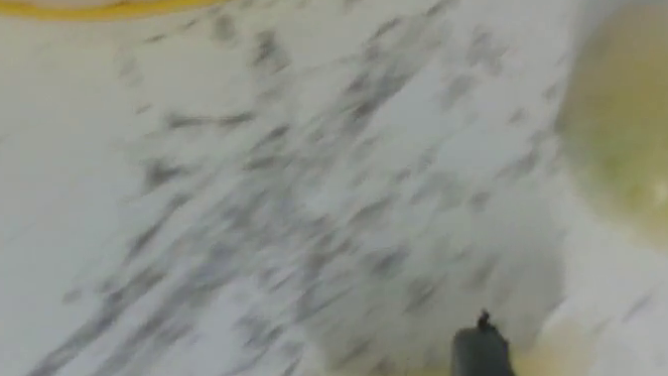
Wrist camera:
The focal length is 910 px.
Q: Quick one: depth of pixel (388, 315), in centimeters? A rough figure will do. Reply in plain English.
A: In camera coordinates, pixel (388, 315) has a depth of 21 cm.
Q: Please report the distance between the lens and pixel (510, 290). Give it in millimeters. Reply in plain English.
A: The estimated depth of pixel (510, 290) from the camera is 218 mm.
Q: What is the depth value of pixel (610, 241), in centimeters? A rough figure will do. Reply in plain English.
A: The camera is separated from pixel (610, 241) by 22 cm.
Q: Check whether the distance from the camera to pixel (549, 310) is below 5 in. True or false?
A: false
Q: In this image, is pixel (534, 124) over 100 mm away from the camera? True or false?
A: true
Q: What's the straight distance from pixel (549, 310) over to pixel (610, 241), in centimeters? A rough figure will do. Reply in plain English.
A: The straight-line distance between pixel (549, 310) and pixel (610, 241) is 2 cm.
